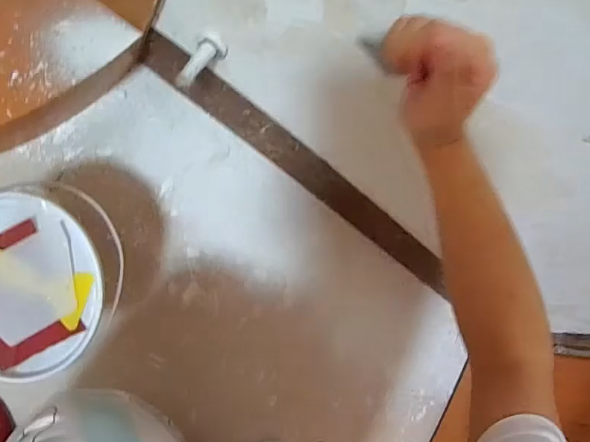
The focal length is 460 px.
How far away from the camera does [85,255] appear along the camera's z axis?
1.287 feet

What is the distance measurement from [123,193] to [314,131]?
10.28 inches

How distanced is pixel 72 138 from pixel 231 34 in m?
0.261

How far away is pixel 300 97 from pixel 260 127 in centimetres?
11.2

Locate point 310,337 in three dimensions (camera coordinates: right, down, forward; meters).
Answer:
(0.024, 0.180, 0.689)

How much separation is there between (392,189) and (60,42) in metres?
0.451

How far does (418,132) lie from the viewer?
0.282 metres

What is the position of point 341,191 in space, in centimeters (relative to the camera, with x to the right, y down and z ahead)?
(6.6, -4.3, 65.6)

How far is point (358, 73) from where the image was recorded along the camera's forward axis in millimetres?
418

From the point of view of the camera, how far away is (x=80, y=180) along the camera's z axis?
1.805 feet

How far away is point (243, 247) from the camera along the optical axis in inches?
25.60

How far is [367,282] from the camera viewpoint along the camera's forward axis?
757 millimetres

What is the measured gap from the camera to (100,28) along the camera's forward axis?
18.39 inches

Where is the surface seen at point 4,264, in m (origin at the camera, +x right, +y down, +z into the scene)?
(-0.263, 0.040, 0.354)

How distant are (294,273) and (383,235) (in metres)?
0.153

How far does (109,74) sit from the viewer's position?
1.835 feet

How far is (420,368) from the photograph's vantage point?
789 millimetres
